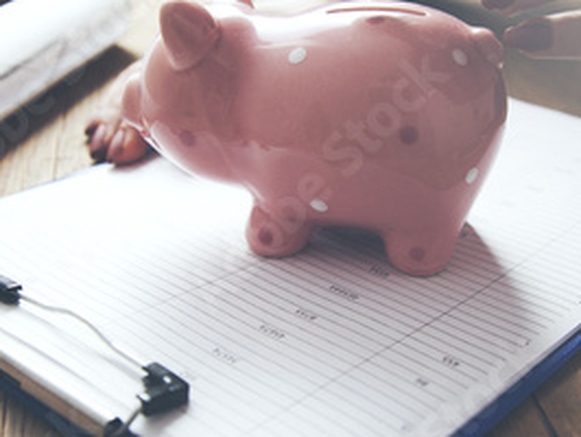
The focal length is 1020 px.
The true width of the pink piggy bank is 3.0 inches.
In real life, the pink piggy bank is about 4.4 inches long.
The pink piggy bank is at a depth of 11.6 inches.
